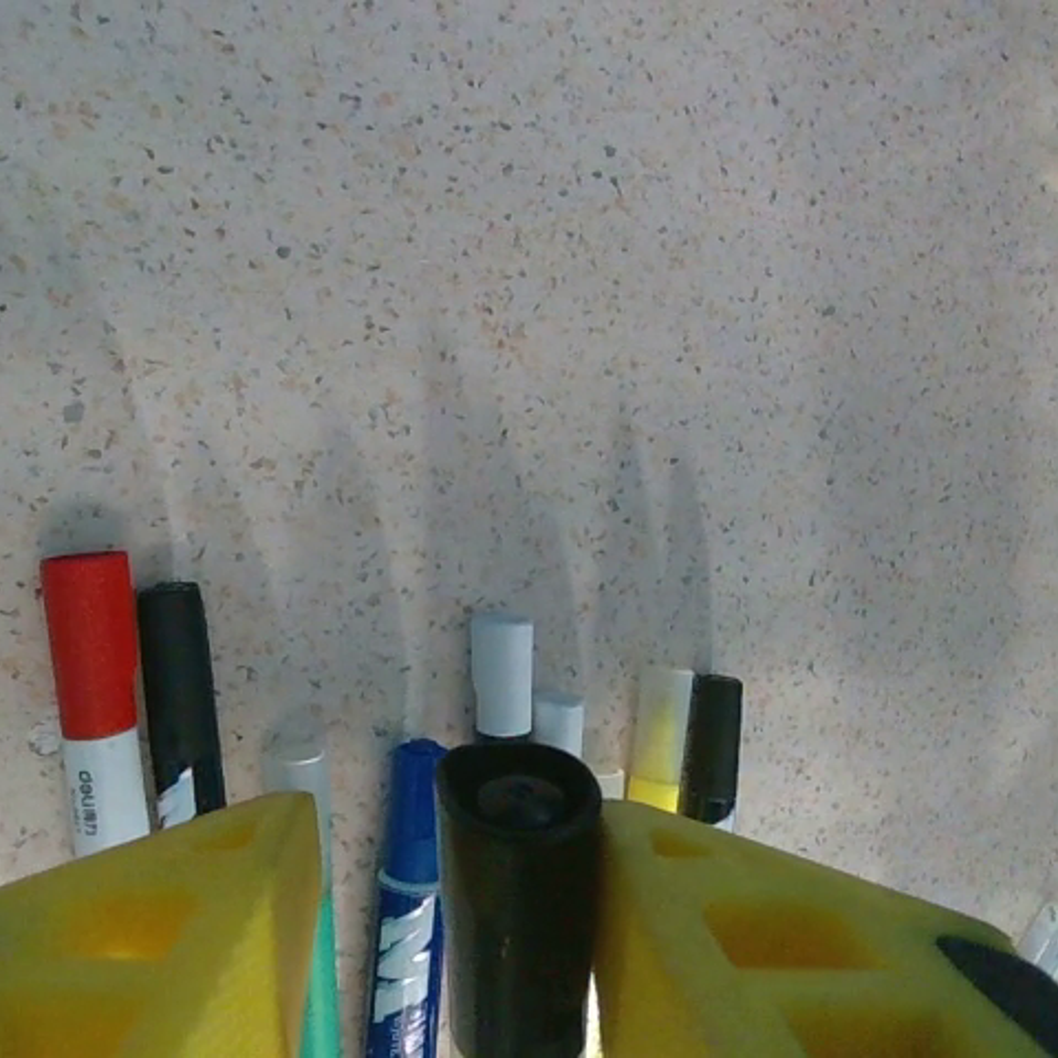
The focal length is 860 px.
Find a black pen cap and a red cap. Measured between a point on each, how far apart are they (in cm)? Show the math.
Black pen cap: at (179, 688), depth ≈ 18.9 cm
Red cap: at (91, 618), depth ≈ 17.7 cm
Offset across the image ≈ 2.2 cm
Depth offset = 18.9 - 17.7 = 1.2 cm
Distance = √(offset across the image² + depth offset²) = √(2.2² + 1.2²) = 2.5 cm
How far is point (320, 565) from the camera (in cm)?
21.7
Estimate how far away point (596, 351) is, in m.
0.256
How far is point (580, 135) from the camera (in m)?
0.250
